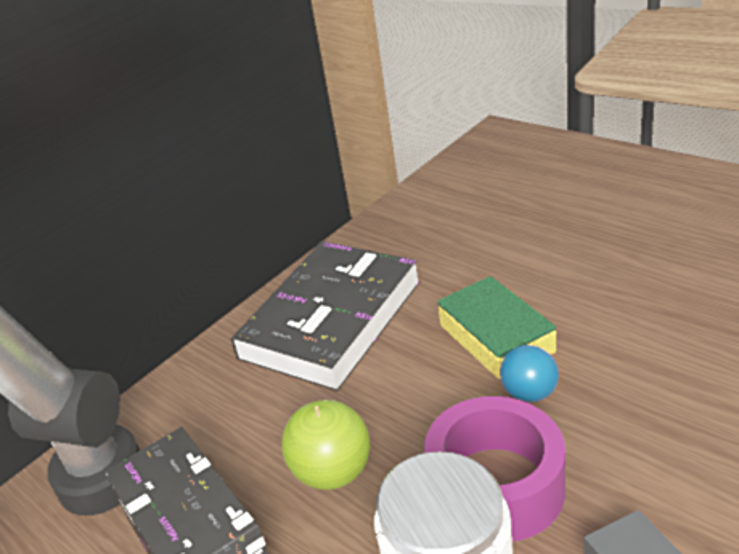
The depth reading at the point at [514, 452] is 69.9cm.
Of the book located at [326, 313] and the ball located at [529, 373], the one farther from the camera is the book.
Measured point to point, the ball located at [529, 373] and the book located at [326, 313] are 22.0cm apart.
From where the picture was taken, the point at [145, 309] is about 124.2cm away.
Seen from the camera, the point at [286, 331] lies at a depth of 81.8cm.
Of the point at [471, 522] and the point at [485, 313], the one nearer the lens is the point at [471, 522].
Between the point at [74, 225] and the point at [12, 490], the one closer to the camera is the point at [12, 490].
